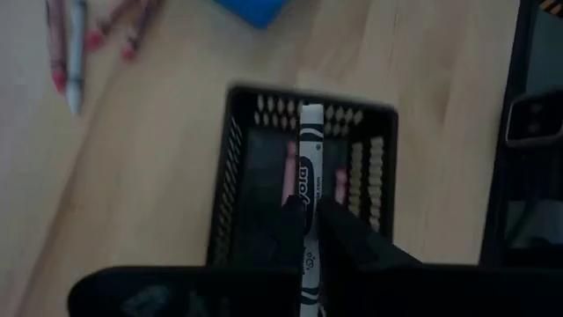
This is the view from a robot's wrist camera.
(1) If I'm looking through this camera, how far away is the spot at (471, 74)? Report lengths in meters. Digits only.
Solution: 0.265
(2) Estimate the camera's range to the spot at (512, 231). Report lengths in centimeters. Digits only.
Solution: 24.5
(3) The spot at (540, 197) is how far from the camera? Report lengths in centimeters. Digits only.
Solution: 23.3
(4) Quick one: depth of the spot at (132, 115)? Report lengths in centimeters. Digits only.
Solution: 21.4
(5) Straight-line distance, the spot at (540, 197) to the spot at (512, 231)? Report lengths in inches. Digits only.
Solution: 1.4
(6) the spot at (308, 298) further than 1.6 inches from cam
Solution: yep
